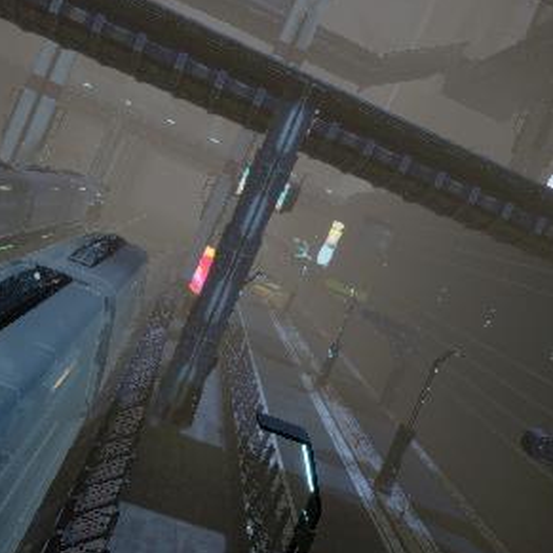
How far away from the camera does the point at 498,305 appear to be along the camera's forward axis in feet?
93.5

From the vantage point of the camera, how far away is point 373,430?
29732 millimetres

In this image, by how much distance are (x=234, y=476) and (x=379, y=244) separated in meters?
30.5

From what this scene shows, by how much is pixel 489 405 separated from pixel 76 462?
56.2 feet

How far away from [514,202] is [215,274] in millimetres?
10598

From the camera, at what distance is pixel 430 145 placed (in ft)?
65.2

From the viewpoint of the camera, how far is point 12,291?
343 inches

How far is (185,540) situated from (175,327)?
19.7 meters

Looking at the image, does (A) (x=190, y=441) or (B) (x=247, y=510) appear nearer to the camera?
(B) (x=247, y=510)

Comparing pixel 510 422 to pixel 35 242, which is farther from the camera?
pixel 35 242

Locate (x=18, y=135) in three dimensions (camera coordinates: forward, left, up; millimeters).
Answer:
(40508, 17093, 9509)

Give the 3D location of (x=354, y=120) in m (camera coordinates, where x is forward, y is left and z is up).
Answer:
(19.46, -2.58, 5.15)

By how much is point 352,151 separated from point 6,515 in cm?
1439

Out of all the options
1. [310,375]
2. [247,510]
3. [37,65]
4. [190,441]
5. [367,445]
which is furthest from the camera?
[37,65]

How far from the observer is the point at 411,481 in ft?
81.0

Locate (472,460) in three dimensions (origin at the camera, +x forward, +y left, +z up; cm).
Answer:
(2608, -835, -770)

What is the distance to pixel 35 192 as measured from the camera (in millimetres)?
31976

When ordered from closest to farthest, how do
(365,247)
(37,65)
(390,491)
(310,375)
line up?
1. (390,491)
2. (310,375)
3. (37,65)
4. (365,247)

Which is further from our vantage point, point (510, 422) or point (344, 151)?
point (510, 422)

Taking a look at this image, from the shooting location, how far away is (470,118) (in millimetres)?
74814

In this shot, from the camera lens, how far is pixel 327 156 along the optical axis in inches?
805

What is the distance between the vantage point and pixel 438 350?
3230cm

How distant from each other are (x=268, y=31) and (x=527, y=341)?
98.9 feet
